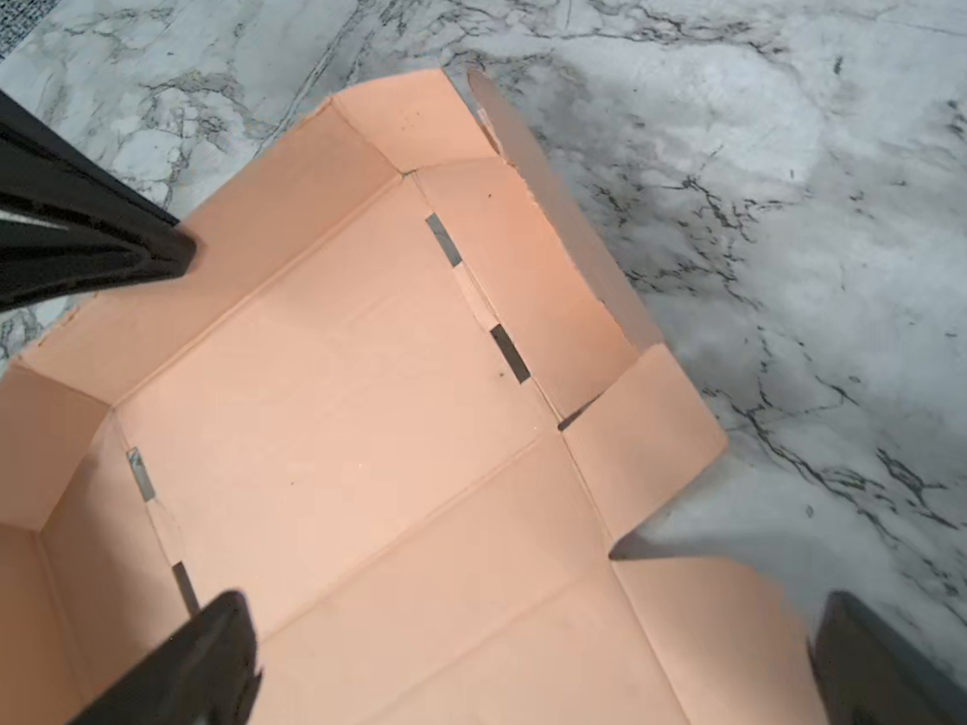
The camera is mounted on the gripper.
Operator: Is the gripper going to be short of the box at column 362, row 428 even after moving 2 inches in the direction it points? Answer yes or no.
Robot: Yes
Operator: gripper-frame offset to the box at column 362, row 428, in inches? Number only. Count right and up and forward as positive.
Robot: [-2.7, -1.9, 4.4]
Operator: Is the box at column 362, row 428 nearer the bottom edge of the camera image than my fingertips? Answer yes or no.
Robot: No
